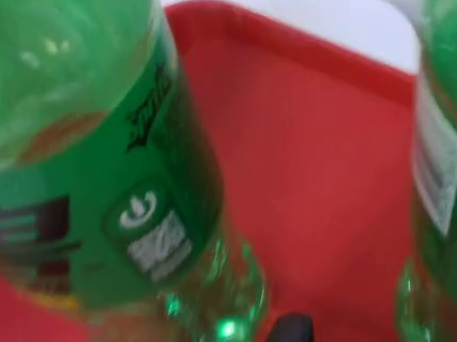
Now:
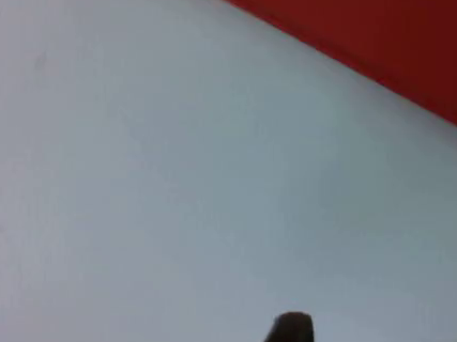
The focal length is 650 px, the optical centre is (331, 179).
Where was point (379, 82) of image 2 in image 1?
out of view
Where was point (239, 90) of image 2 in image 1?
out of view
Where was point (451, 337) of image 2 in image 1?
out of view
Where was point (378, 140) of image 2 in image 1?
out of view
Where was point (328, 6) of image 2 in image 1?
out of view
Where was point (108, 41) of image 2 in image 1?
out of view
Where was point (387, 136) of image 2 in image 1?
out of view
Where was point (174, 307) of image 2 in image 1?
out of view
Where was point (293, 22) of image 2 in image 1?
out of view
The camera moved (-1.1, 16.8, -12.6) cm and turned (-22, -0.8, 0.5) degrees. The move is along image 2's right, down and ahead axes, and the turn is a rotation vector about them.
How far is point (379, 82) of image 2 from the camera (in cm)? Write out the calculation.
Match in image 1: out of view, so can't triangulate
Depth by eye: about 35.7 cm
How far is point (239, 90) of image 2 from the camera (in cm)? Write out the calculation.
Match in image 1: out of view, so can't triangulate
Depth by eye: about 36.5 cm
